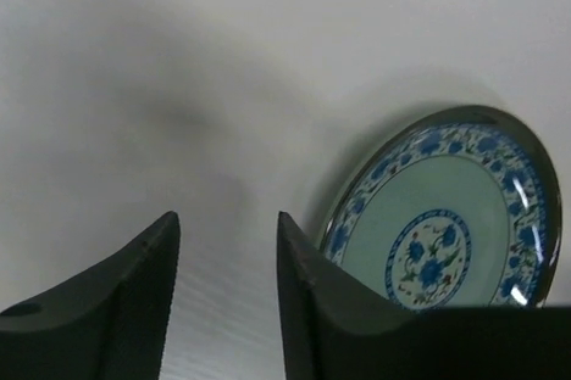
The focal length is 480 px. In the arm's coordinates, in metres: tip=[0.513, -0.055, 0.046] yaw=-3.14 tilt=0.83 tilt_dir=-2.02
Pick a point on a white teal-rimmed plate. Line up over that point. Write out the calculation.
White teal-rimmed plate: pixel (448, 218)
Where the gripper would land: (192, 201)
Error right in the image ≈ 0.126 m
Error up in the image ≈ -0.019 m
Image right, in the arm's axes = (cos(yaw), sin(yaw)) = (cos(-3.14), sin(-3.14)) = (-1.000, -0.002)
Image up, in the arm's axes = (-sin(yaw), cos(yaw)) = (0.002, -1.000)
Move = error right · image right + error up · image up = 0.126 · (-1.000, -0.002) + (-0.019) · (0.002, -1.000) = (-0.126, 0.019) m
Goal = tip + move = (0.513, -0.055) + (-0.126, 0.019) = (0.387, -0.036) m
Distance to move = √((-0.126)² + 0.019²) = 0.127 m
Lined up already (within 0.02 m)? 0.127 ≥ 0.02, so no
